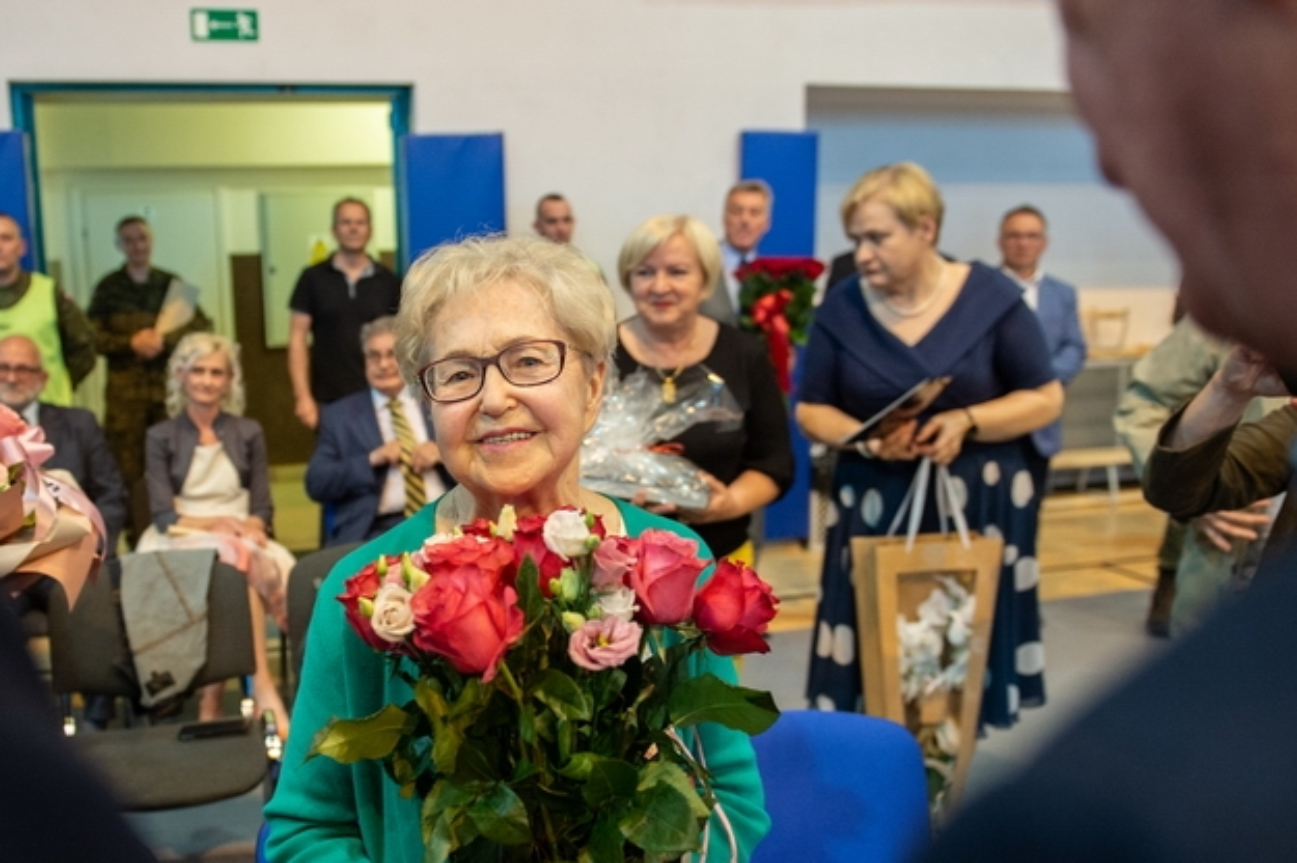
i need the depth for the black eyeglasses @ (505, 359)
156 centimetres

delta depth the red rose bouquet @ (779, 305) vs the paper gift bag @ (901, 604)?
151 centimetres

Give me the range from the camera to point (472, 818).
122 centimetres

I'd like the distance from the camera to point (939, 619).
253 centimetres

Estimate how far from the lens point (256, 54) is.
488 centimetres

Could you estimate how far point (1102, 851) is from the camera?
71 centimetres

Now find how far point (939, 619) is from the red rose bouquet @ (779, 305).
164 centimetres

